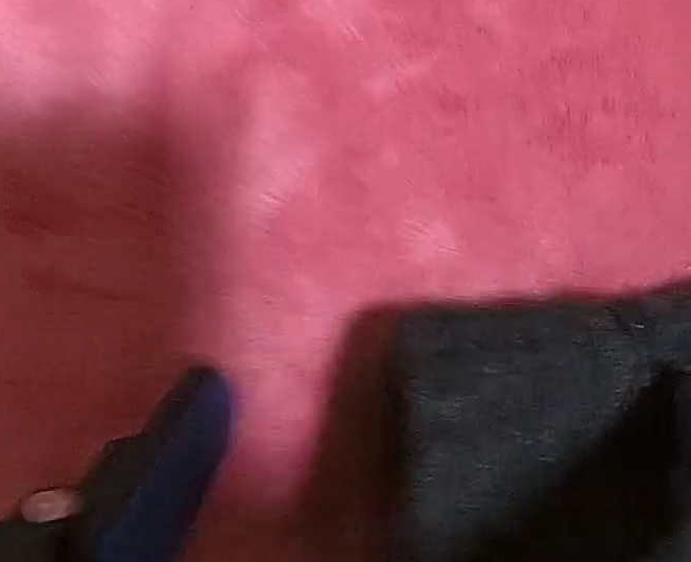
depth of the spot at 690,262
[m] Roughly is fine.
0.16
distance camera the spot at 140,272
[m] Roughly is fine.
0.13
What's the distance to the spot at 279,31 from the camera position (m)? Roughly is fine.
0.14
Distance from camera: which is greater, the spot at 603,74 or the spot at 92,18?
spot at 603,74
